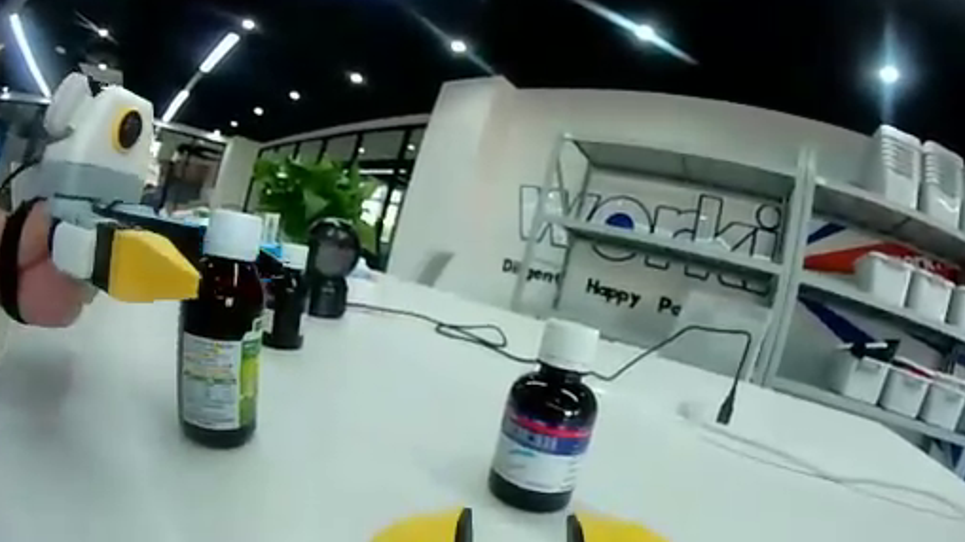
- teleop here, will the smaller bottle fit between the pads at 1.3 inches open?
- No.
